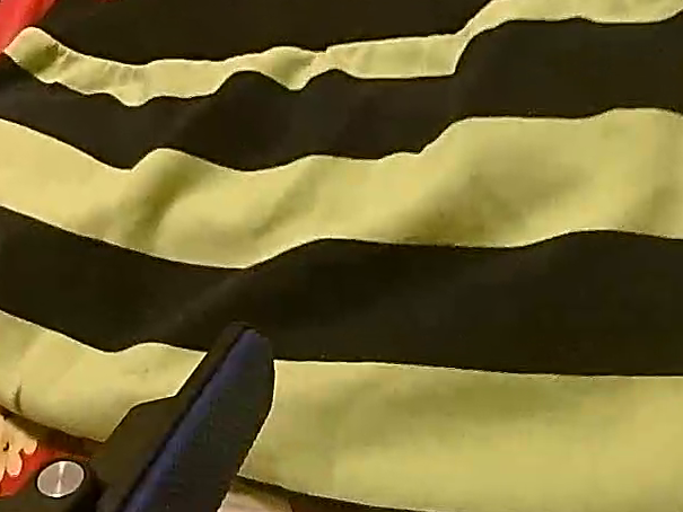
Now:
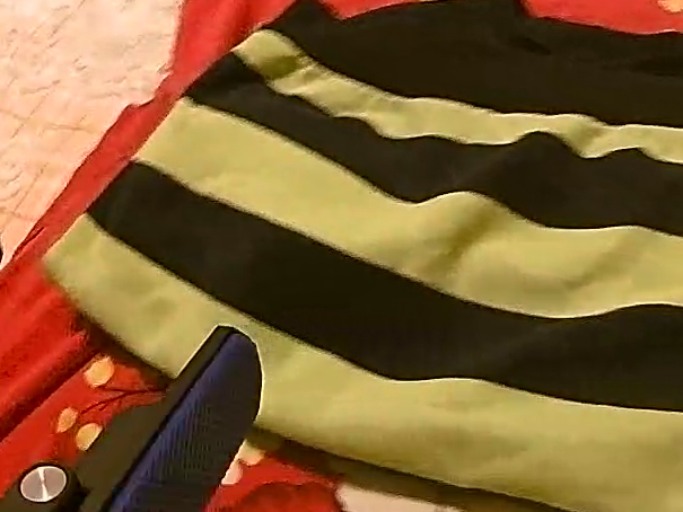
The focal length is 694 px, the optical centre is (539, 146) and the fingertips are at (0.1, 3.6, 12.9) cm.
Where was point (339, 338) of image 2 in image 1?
[68, 317]
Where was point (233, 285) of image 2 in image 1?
out of view
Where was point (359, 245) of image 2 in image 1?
[72, 220]
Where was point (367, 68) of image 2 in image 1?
[114, 43]
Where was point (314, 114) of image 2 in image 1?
[68, 98]
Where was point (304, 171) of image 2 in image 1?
[42, 158]
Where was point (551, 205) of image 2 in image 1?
[254, 148]
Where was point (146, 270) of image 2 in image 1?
out of view
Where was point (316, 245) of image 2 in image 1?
[46, 227]
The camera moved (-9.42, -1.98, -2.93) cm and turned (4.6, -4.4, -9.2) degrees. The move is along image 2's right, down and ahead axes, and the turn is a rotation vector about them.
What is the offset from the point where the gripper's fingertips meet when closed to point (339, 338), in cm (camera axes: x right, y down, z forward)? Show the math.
In image 1: (68, 317)
Lens distortion: too large to triangulate
Depth ≈ 24.7 cm
Right of the camera ≈ -7.6 cm
Down from the camera ≈ 7.3 cm
From the fingertips = (right, down, depth) - fingertips = (-7.6, 7.3, 24.7) - (0.1, 3.6, 12.9) = (-7.7, 3.7, 11.8) cm
If I closed now, would that point be between the fingertips? no
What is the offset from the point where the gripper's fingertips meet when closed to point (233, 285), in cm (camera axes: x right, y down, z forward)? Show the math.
In image 1: out of view, so can't triangulate
Depth ≈ 26.0 cm
Right of the camera ≈ -12.5 cm
Down from the camera ≈ 5.7 cm
From the fingertips = (right, down, depth) - fingertips = (-12.5, 5.7, 26.0) - (0.1, 3.6, 12.9) = (-12.6, 2.1, 13.1) cm
If I closed now, would that point be between the fingertips? no
